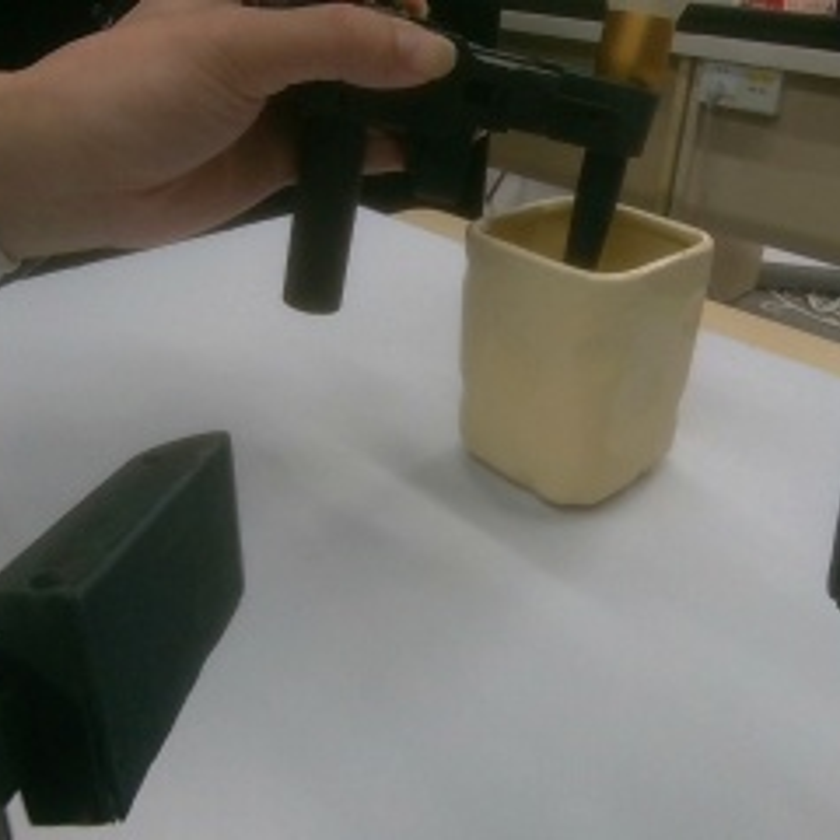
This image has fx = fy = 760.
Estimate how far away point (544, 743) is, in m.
0.24
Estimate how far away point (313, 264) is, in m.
0.29
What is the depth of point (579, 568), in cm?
30.4
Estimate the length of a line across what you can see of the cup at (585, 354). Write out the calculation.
Actual size ≈ 9.7 cm
Edges: (462, 340), (688, 366)
Size in pixels = √((688 - 462)² + (366 - 340)²) = 227 px
